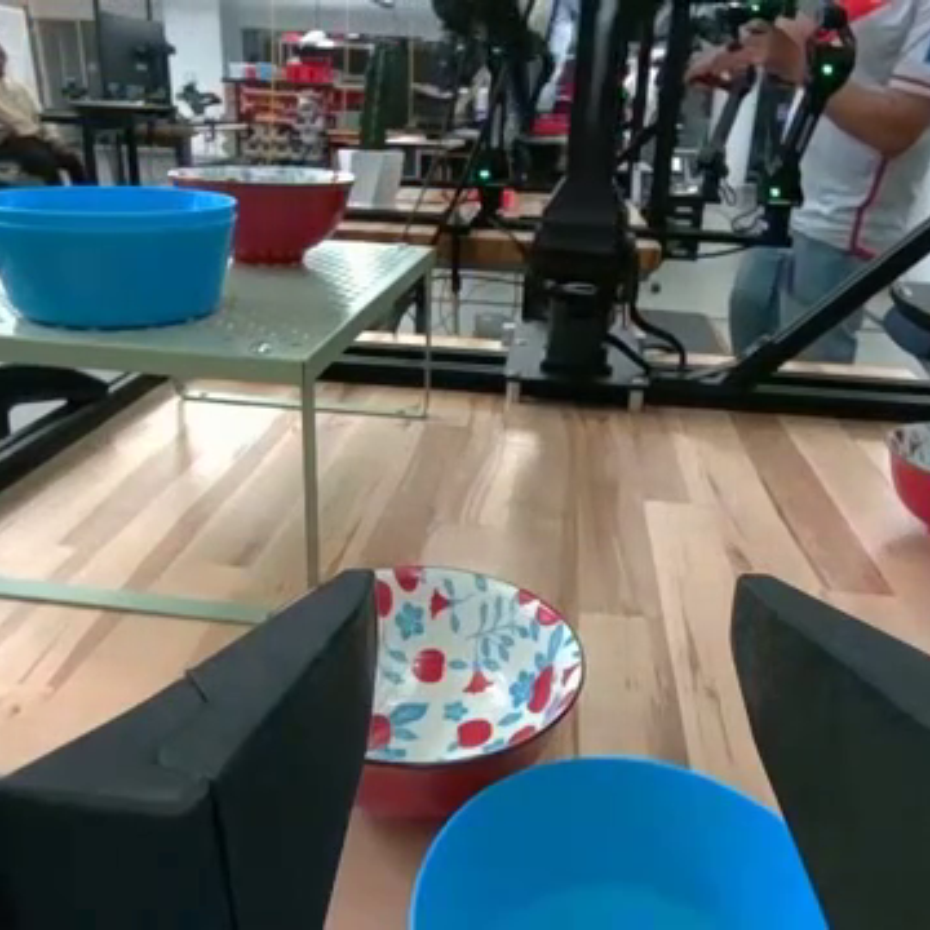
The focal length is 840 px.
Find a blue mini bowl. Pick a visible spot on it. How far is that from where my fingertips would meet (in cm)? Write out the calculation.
Where the fingertips would meet: pixel (572, 618), depth ≈ 11.0 cm
Blue mini bowl: pixel (89, 280), depth ≈ 35.9 cm
Forward = object depth − fingertip depth = 35.9 − 11.0 = 24.9 cm
Right of the fingertips ≈ -18.5 cm
Down from the fingertips ≈ -10.2 cm
Distance = √(forward² + right² + down²) = √(24.9² + (-18.5)² + (-10.2)²) = 32.7 cm
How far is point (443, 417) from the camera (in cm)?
70.9
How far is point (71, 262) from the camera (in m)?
0.35
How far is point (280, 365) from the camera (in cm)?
35.7
